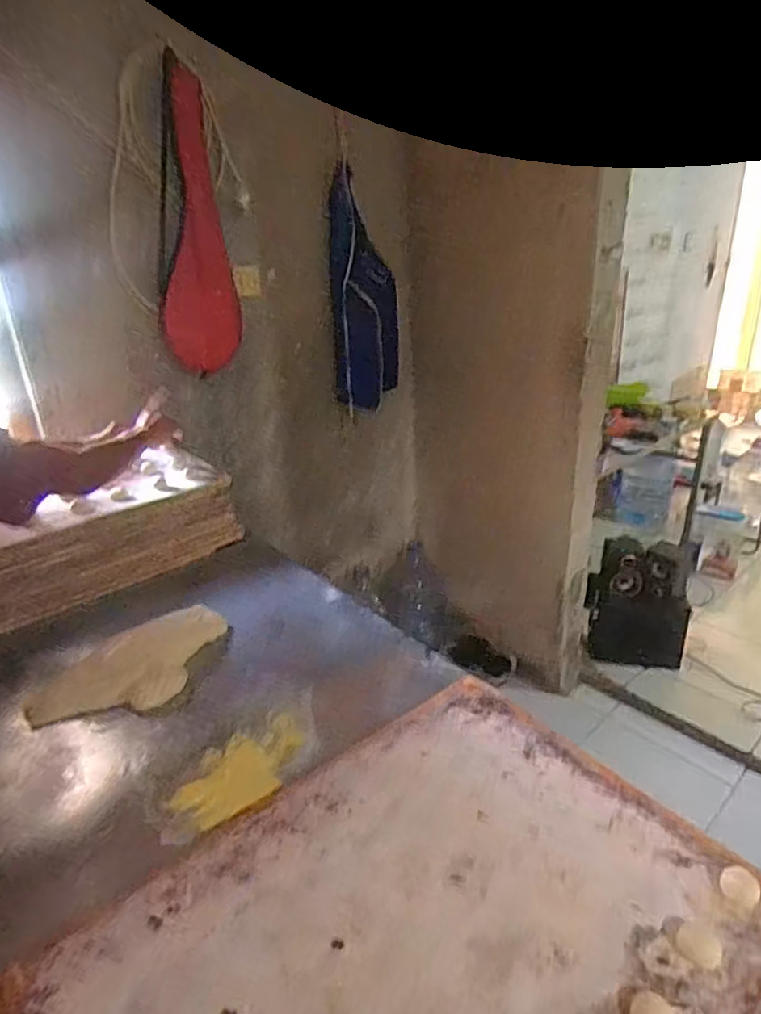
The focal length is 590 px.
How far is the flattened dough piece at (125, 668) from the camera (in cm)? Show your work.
Edge pixels: (29, 725), (229, 625)
Actual span: about 34.9 cm
Span in pixels = sqrt((229 - 29)^2 + (725 - 625)^2) = 224 px
Depth = focal length * actual span / span in pixels = 590 * 34.9 / 224 = 91.9 cm
